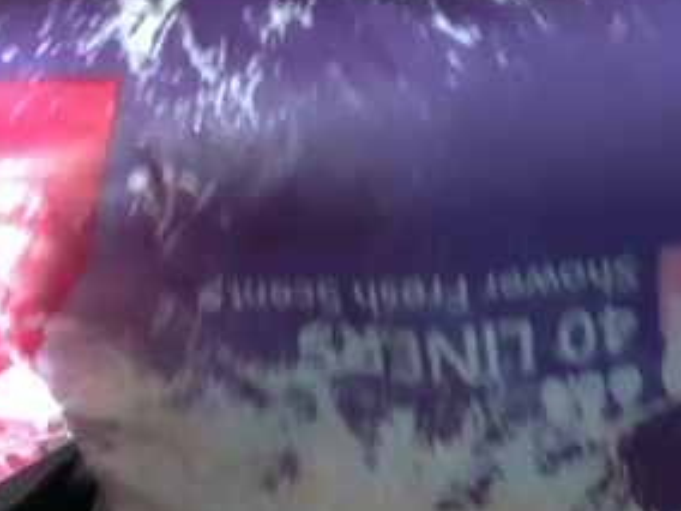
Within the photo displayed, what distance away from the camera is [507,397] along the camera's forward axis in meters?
0.073

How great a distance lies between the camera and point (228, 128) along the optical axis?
0.074 meters

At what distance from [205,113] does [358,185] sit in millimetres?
16

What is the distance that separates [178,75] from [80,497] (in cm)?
4.9

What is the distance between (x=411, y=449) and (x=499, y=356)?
1.3 centimetres

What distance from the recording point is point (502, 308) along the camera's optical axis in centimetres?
7.1

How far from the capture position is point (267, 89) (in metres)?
0.073

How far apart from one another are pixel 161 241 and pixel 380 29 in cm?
2.9

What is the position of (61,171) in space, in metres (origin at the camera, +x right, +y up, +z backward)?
(-0.027, 0.008, -0.080)

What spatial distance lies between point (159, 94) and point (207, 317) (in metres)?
0.022

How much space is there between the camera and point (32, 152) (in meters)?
0.081

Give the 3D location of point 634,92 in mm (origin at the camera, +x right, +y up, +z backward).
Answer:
(26, 14, -65)

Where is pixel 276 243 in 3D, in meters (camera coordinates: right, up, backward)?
(-0.006, 0.001, -0.075)

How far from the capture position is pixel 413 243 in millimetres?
71

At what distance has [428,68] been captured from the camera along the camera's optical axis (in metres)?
0.070

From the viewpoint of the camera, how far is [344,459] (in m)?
0.077

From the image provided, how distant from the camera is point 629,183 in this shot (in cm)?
6.7
